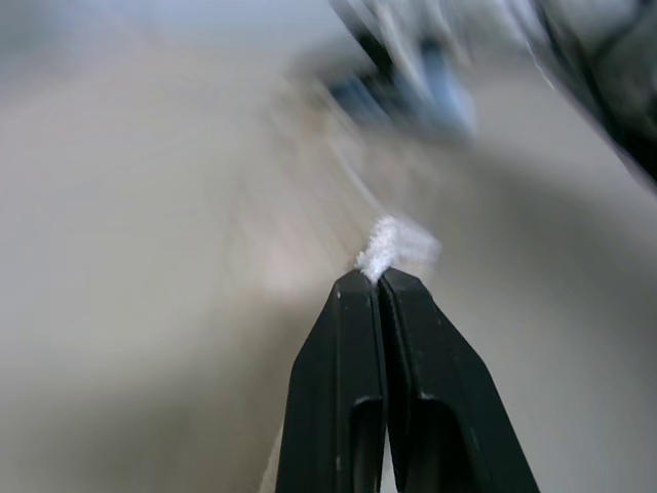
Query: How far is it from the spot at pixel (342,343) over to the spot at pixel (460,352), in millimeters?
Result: 19 mm
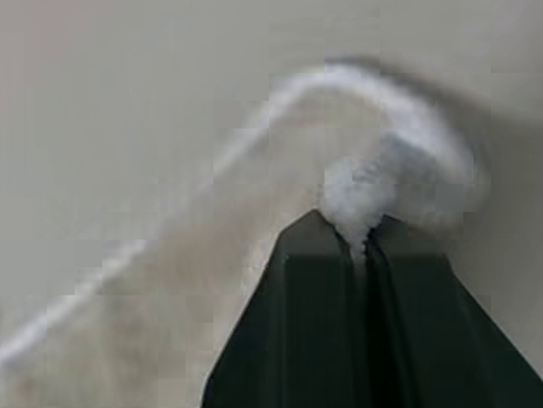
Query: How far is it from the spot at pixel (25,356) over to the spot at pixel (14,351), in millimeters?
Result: 12 mm
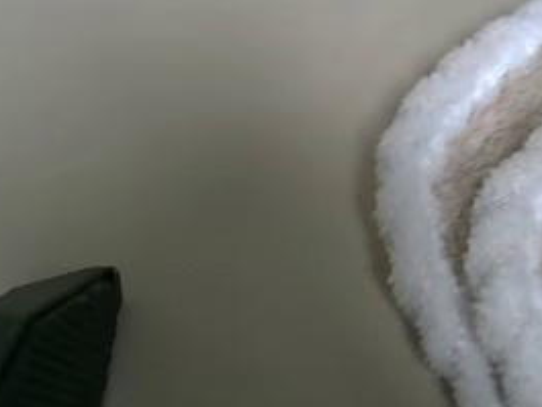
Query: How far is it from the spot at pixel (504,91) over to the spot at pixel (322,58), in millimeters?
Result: 26 mm
